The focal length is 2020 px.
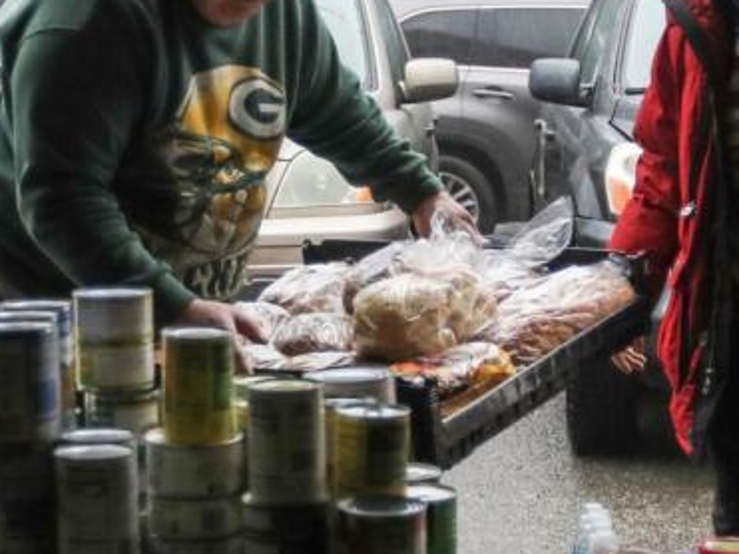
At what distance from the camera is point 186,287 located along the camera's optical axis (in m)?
3.83

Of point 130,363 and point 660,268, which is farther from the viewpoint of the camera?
point 660,268

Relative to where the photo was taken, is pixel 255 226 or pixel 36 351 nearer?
pixel 36 351

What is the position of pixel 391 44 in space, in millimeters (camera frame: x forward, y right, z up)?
(9851, 107, 1134)

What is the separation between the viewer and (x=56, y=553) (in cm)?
273

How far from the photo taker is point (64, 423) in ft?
9.57

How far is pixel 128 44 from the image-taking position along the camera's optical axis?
3.58 metres

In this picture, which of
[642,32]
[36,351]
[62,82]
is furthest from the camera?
[642,32]

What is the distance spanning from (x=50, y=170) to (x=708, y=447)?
1719 mm

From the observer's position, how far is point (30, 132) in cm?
354

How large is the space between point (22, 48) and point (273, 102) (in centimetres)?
55

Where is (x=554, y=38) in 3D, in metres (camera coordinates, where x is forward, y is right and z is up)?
(13.37, 1.23, 1.58)

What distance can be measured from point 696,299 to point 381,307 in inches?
25.4

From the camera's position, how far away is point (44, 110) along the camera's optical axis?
3535 mm

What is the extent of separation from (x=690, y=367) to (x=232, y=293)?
960mm

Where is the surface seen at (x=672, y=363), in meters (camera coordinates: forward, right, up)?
(4.26, 0.64, -0.18)

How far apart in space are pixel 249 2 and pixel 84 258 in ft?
1.83

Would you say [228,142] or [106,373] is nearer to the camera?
[106,373]

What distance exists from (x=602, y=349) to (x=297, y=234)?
13.1ft

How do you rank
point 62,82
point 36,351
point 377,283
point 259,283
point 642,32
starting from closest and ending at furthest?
point 36,351 < point 62,82 < point 377,283 < point 259,283 < point 642,32

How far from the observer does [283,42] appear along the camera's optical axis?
403 cm

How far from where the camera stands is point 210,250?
3978 millimetres

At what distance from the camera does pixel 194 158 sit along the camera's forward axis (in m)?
3.83
